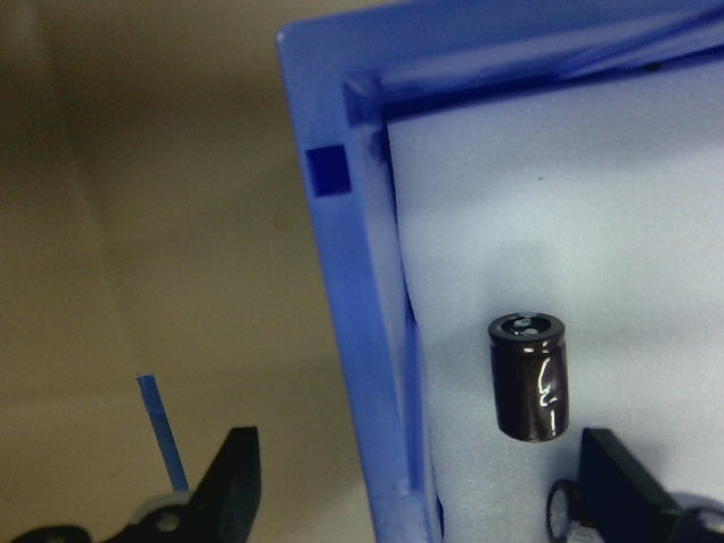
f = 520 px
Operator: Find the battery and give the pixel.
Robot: 528,376
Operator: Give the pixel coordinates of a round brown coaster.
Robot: not in the image
